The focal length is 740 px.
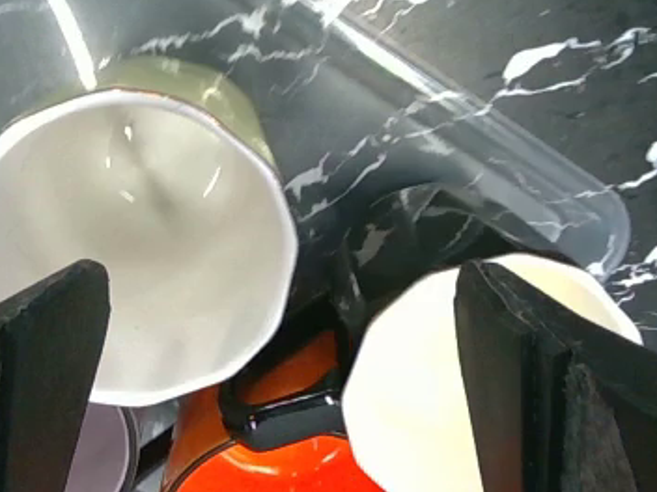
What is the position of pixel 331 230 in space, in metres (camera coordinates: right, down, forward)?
(0.001, -0.007, 0.303)

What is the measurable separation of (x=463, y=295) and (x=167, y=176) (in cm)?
17.3

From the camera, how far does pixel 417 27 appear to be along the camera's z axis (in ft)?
0.908

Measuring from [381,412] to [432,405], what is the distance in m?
0.014

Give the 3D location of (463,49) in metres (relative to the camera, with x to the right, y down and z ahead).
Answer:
(0.053, -0.077, 0.282)

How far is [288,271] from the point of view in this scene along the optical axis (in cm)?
18.5

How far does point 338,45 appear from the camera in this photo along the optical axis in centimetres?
27.6

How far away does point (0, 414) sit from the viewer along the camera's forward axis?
0.097 meters

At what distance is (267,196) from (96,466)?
112mm

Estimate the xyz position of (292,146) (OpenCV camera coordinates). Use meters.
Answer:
(-0.014, -0.040, 0.289)

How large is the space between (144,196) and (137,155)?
0.65 inches

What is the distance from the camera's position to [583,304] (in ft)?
0.637

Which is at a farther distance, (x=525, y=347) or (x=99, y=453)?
(x=99, y=453)

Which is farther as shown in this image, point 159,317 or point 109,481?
point 109,481

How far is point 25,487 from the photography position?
106mm

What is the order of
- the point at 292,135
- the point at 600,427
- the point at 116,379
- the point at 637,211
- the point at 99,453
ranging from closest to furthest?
the point at 600,427 → the point at 116,379 → the point at 99,453 → the point at 292,135 → the point at 637,211

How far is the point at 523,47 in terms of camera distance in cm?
28.4

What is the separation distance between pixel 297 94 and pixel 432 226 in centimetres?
8.4

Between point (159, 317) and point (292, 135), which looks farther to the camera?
point (292, 135)

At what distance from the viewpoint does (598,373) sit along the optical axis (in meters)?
0.088

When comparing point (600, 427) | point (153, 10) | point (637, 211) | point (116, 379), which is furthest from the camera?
point (637, 211)

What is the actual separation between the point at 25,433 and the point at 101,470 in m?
0.136

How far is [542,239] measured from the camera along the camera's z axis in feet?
0.741
